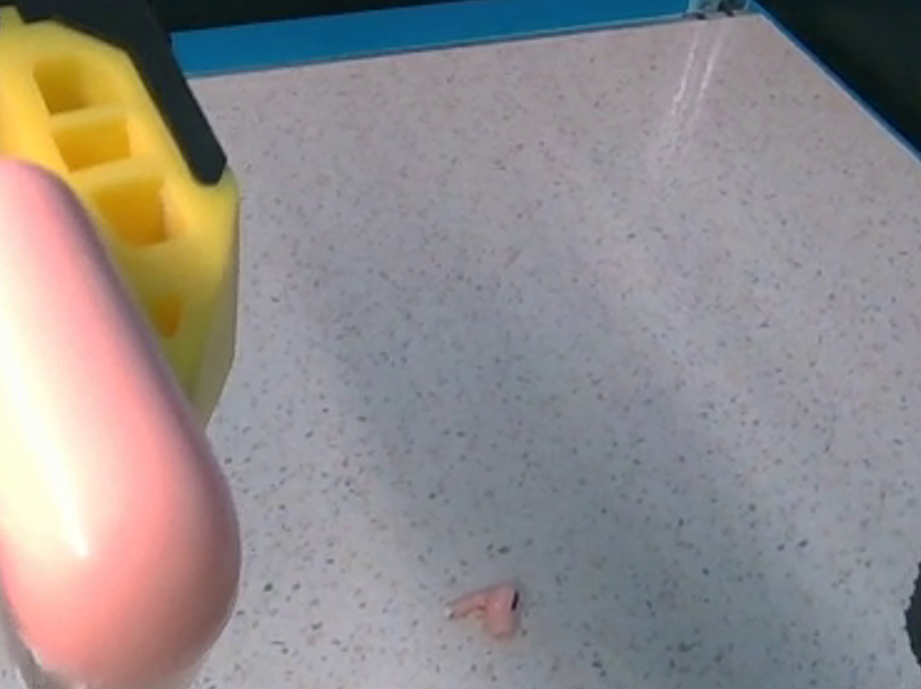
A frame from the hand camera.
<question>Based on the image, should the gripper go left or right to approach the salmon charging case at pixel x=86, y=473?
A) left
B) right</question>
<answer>A)</answer>
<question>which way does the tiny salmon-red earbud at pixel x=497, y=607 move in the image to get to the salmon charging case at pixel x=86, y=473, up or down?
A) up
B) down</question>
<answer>A)</answer>
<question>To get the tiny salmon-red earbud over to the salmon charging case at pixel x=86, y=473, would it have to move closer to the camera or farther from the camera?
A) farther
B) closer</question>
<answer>B)</answer>
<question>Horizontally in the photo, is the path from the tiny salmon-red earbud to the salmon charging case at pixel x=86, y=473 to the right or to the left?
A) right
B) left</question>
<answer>B)</answer>
